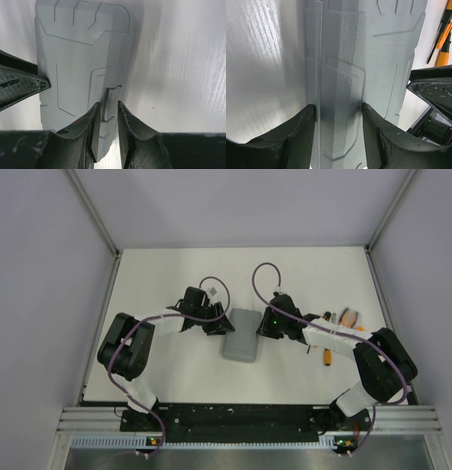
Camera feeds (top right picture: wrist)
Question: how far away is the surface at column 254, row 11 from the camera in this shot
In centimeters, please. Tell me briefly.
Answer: The surface at column 254, row 11 is at a depth of 10.4 centimeters.

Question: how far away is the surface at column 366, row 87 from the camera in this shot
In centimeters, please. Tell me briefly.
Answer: The surface at column 366, row 87 is at a depth of 14.0 centimeters.

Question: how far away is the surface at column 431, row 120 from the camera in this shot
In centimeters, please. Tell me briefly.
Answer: The surface at column 431, row 120 is at a depth of 50.7 centimeters.

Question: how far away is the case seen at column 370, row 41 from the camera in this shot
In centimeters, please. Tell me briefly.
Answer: The case seen at column 370, row 41 is at a depth of 12.4 centimeters.

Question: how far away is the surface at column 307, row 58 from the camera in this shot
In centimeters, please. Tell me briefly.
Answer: The surface at column 307, row 58 is at a depth of 13.7 centimeters.

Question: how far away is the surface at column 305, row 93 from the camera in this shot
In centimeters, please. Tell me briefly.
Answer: The surface at column 305, row 93 is at a depth of 15.6 centimeters.

